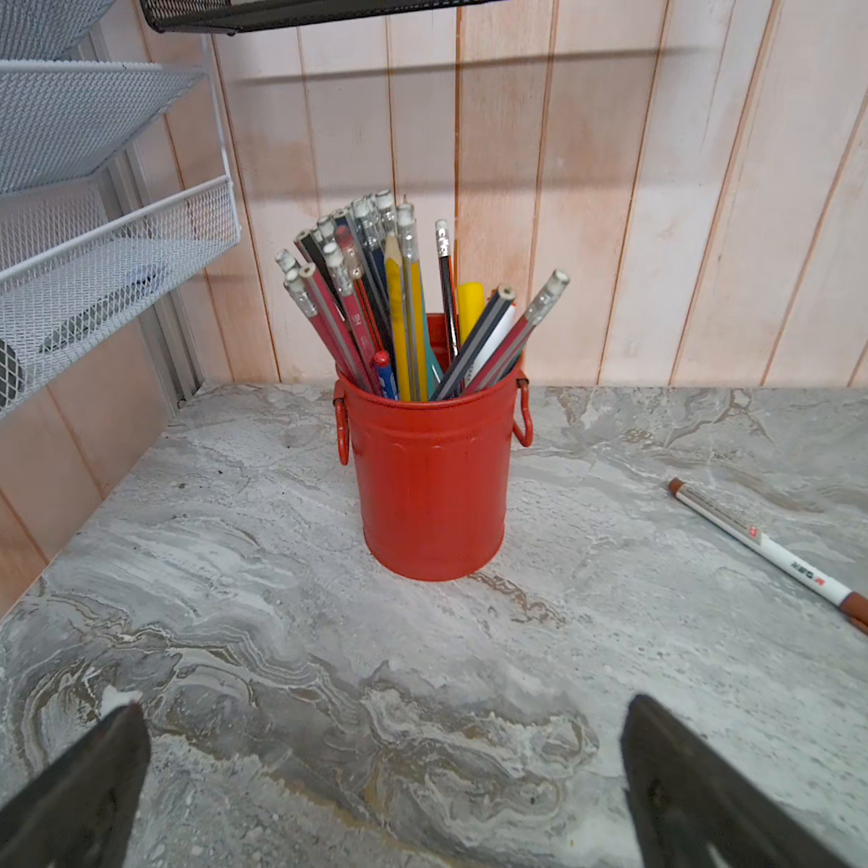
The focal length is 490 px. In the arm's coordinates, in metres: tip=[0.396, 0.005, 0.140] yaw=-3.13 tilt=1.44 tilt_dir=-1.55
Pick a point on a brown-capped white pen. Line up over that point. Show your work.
Brown-capped white pen: at (813, 578)
Spot straight below the gripper: below the image
Error right in the image ≈ 0.214 m
Error up in the image ≈ 0.122 m
Image right, in the arm's axes = (cos(yaw), sin(yaw)) = (cos(-3.13), sin(-3.13)) = (-1.000, -0.012)
Image up, in the arm's axes = (-sin(yaw), cos(yaw)) = (0.012, -1.000)
Move = error right × image right + error up × image up = 0.214 × (-1.000, -0.012) + 0.122 × (0.012, -1.000) = (-0.213, -0.125) m
Goal = tip + move = (0.396, 0.005) + (-0.213, -0.125) = (0.183, -0.120) m
Length of the move = √((-0.213)² + (-0.125)²) = 0.247 m
Lined up already (within 0.02 m)? 0.247 ≥ 0.02, so no
